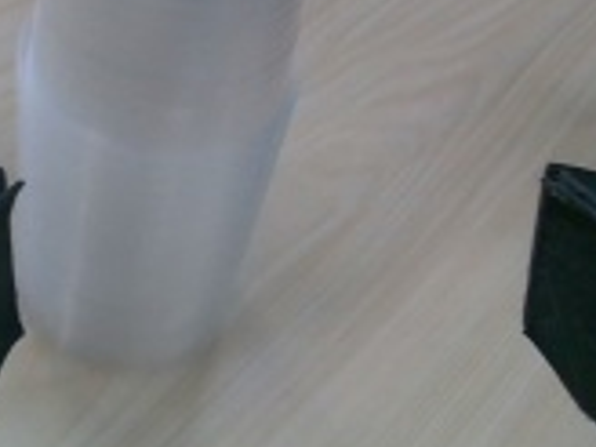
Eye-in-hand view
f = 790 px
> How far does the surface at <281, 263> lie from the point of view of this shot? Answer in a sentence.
The camera sees the surface at <281, 263> at a depth of 28.7 cm.
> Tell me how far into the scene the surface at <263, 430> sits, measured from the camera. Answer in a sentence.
Measured from the camera, the surface at <263, 430> is 24.4 cm away.
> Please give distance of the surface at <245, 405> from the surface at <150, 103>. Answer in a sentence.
As the crow flies, the surface at <245, 405> to the surface at <150, 103> is 11.6 cm.
